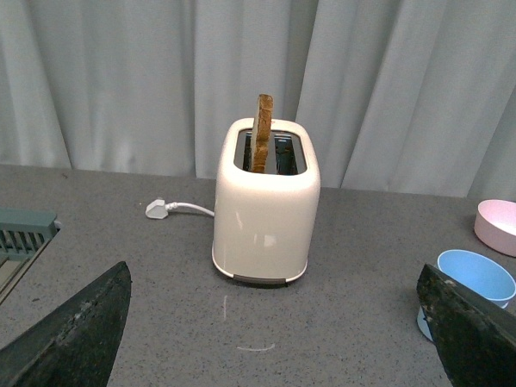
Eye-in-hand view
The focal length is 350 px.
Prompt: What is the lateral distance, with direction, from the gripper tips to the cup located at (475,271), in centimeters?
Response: right 27.9 centimeters

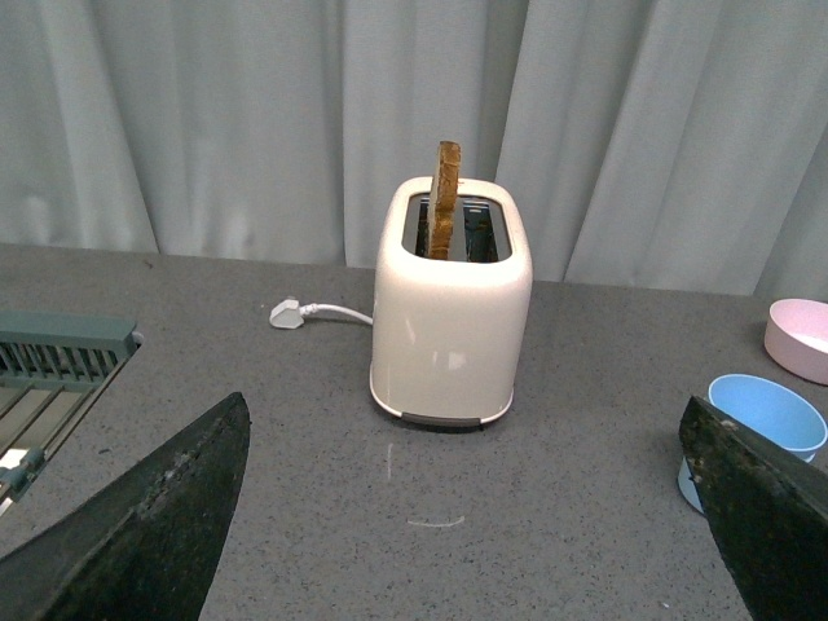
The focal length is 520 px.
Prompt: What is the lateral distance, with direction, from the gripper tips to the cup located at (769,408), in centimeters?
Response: right 28.0 centimeters

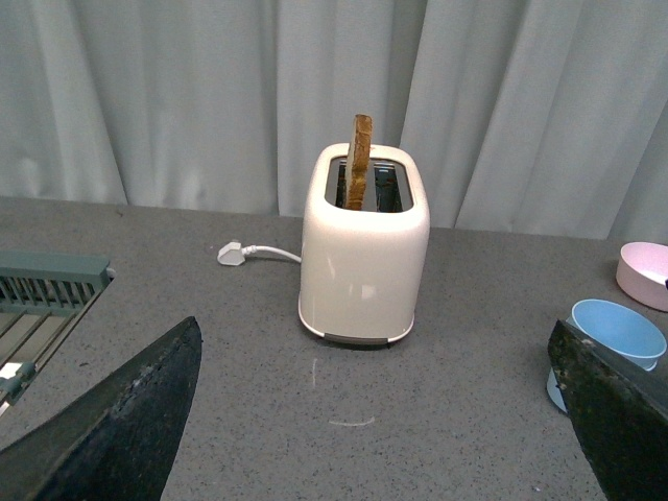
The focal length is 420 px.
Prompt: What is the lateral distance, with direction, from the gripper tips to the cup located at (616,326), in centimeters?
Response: right 27.7 centimeters

